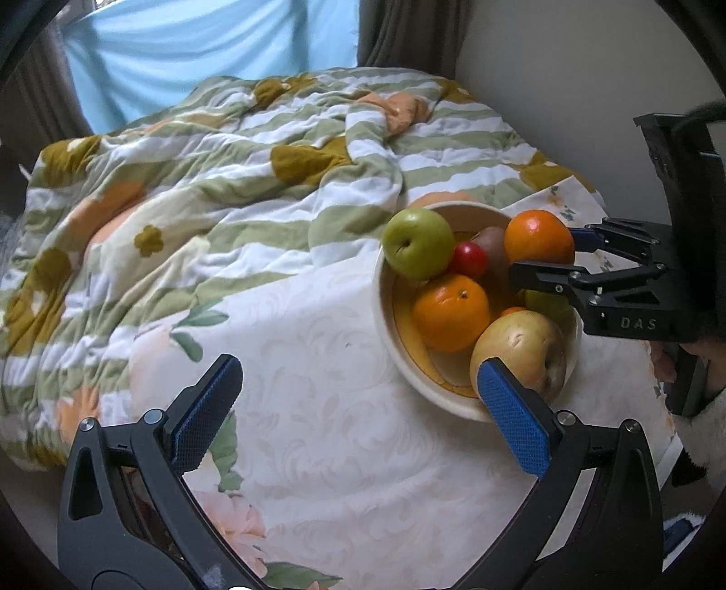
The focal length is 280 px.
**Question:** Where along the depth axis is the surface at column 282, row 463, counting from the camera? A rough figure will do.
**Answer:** 7 inches

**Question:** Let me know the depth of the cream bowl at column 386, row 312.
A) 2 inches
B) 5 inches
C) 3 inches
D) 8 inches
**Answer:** D

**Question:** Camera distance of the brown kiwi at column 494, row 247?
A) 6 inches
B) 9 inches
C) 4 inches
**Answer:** B

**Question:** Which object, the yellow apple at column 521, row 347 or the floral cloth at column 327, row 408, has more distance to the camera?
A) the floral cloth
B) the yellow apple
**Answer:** A

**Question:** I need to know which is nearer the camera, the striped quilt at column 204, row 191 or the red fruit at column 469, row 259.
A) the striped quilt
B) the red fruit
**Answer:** B

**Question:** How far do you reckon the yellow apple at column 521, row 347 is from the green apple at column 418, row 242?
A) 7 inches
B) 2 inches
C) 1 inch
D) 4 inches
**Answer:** D

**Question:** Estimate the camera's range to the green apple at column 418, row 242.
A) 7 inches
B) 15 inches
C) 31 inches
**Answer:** A

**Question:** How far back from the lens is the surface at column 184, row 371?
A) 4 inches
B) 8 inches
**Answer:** B

